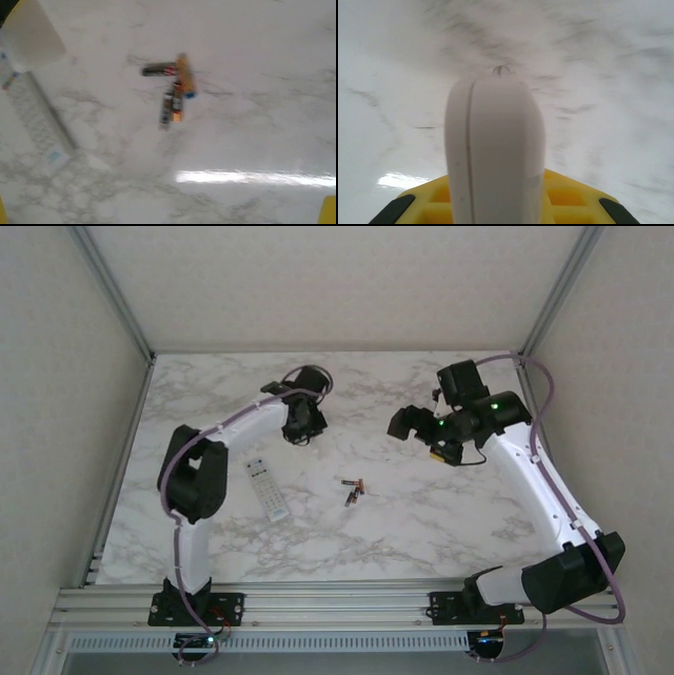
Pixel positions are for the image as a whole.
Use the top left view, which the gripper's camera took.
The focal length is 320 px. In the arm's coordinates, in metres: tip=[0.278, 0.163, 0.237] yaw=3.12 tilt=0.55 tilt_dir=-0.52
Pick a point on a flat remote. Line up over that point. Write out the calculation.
Flat remote: at (36, 118)
Spot straight below the gripper: (281, 87)
Gap right in the picture ≈ -0.303 m
Gap up in the picture ≈ -0.065 m
Picture right, in the arm's axes = (cos(yaw), sin(yaw)) = (cos(3.12), sin(3.12)) = (-1.000, 0.022)
Picture up, in the arm's axes = (-sin(yaw), cos(yaw)) = (-0.022, -1.000)
Move = gap right × picture right + gap up × picture up = -0.303 × (-1.000, 0.022) + (-0.065) × (-0.022, -1.000) = (0.304, 0.058) m
Target = tip + move = (0.278, 0.163) + (0.304, 0.058) = (0.582, 0.221) m
Length of the move = √(0.304² + 0.058²) = 0.309 m
Lined up before moving (within 0.02 m)? 0.309 ≥ 0.02, so no
